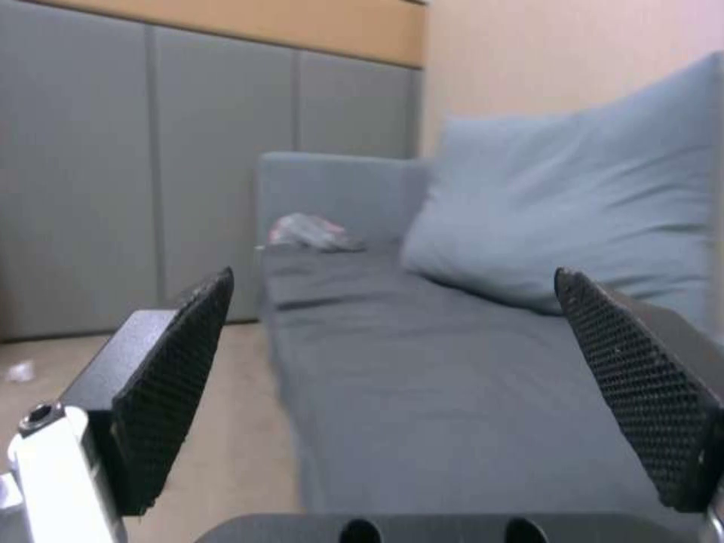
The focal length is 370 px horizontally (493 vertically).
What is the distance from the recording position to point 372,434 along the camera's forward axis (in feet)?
1.149

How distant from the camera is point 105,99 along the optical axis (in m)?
1.320

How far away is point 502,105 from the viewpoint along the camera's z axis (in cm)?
121.2

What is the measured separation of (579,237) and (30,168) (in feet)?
5.577

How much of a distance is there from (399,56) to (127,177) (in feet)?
3.842

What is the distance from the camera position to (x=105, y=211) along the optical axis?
137.2cm

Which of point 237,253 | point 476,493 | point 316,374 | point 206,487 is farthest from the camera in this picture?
point 237,253

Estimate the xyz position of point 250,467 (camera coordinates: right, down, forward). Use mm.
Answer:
(-242, 312, 789)

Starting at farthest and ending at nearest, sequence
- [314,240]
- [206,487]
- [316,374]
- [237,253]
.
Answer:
[237,253]
[314,240]
[206,487]
[316,374]

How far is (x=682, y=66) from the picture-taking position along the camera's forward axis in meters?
0.741

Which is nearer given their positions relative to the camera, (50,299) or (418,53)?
(50,299)

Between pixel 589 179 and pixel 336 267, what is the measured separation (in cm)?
59.6

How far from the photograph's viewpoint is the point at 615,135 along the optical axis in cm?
73.6

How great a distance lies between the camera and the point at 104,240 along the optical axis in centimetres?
138.7

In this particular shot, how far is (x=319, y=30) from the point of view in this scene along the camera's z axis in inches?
59.54

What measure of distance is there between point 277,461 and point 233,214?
36.49 inches

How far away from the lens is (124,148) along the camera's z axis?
1361 millimetres

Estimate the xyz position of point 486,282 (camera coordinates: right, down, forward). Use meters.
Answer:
(0.268, 0.015, 0.794)

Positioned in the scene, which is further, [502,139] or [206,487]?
[502,139]

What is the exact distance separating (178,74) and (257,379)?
923 millimetres

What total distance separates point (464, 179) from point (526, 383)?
562mm

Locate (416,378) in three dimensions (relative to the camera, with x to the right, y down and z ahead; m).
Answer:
(0.066, 0.097, 0.454)

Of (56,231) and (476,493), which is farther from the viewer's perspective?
(56,231)
